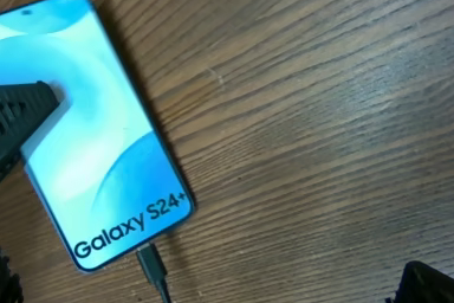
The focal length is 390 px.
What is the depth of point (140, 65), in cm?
25.0
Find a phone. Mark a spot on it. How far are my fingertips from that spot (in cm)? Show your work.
Where the fingertips would meet: pixel (213, 280), depth ≈ 9.5 cm
Phone: pixel (105, 176), depth ≈ 22.6 cm
Forward = object depth - fingertip depth = 22.6 - 9.5 = 13.1 cm
Right of the fingertips ≈ -6.4 cm
Down from the fingertips ≈ -1.3 cm
Total distance = sqrt(forward^2 + right^2 + down^2) = sqrt(13.1^2 + (-6.4)^2 + (-1.3)^2) = 14.6 cm
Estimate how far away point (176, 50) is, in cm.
23.7
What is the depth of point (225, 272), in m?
0.23
